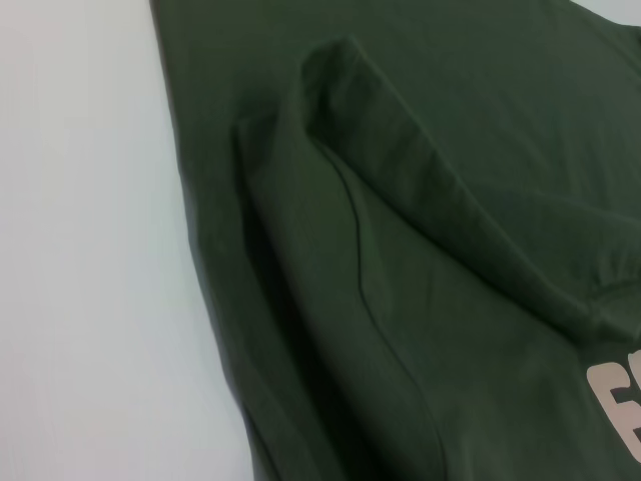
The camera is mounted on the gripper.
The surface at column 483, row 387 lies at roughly 25.5 cm from the camera.
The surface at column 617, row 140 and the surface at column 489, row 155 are 16.4 cm apart.
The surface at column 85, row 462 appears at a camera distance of 16.6 cm.
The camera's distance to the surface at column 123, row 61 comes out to 24.6 cm.
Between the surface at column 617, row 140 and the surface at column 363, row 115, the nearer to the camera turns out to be the surface at column 363, row 115.
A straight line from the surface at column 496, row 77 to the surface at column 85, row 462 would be 35.1 cm long.
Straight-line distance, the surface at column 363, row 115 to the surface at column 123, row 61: 11.6 cm.
